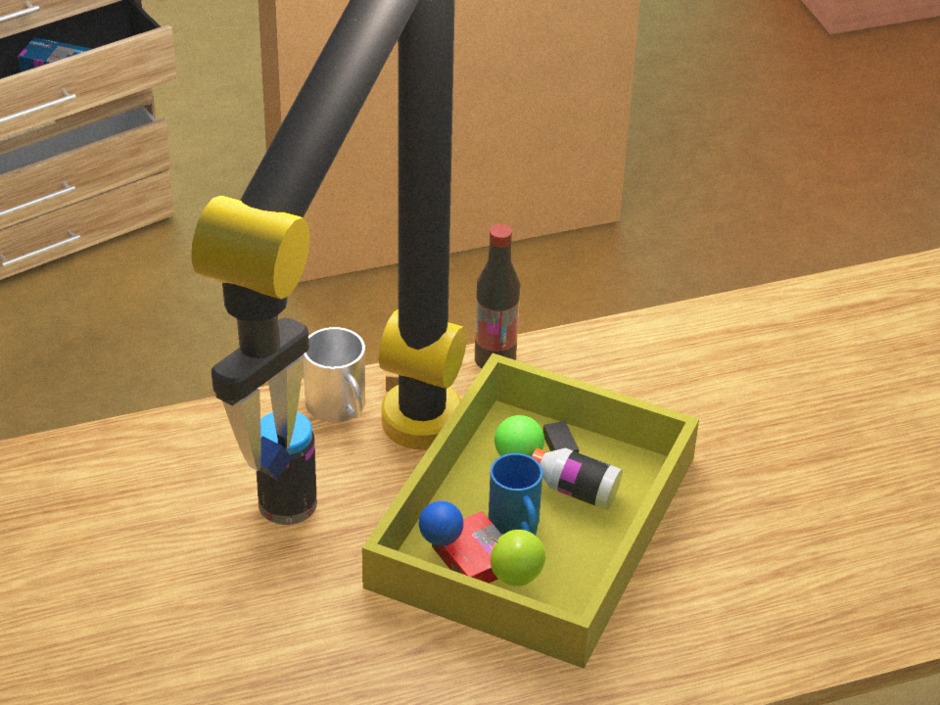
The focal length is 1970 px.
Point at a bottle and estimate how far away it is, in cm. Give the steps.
Location: (580, 476)
Endpoints: (536, 459), (617, 491)
Apparent size = √((617 - 536)² + (491 - 459)²) = 87 px
Physical size ≈ 11.5 cm
Depth = focal length · physical size / apparent size = 1970 · 11.5 / 87 = 260.4 cm
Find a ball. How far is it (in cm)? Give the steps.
Location: (519, 436)
Endpoints: (494, 435), (543, 436)
Apparent size = √((543 - 494)² + (436 - 435)²) = 49 px
Physical size ≈ 6.5 cm
Depth = focal length · physical size / apparent size = 1970 · 6.5 / 49 = 261.3 cm
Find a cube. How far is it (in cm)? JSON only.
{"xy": [273, 458], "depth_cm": 215.6}
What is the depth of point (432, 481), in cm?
257.7
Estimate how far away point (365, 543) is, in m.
2.438
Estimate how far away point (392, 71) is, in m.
3.724
